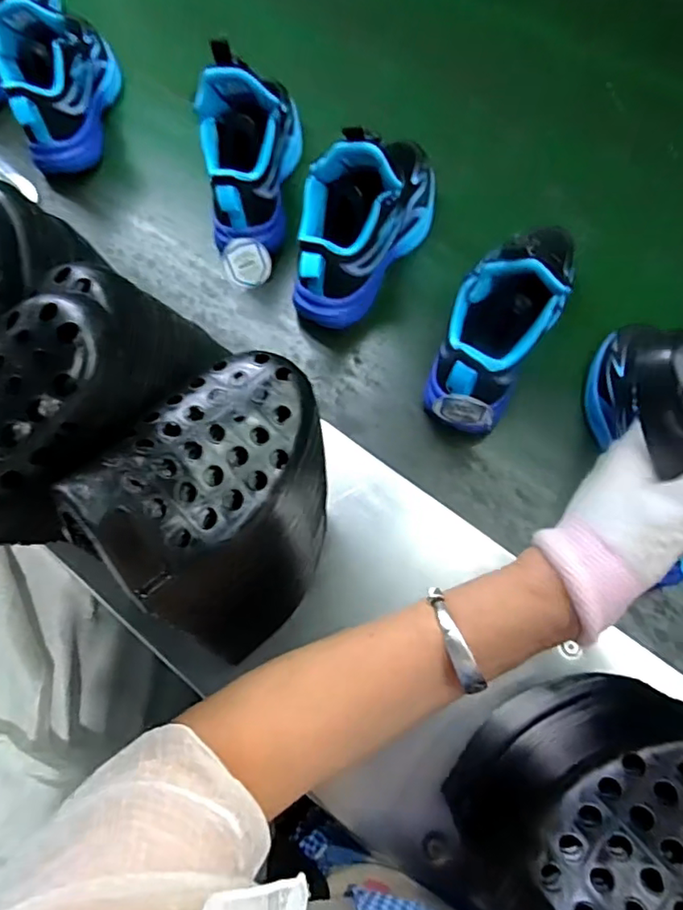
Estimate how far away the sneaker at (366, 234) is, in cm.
55.1
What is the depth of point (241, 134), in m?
0.550
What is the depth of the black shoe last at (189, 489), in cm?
35.7
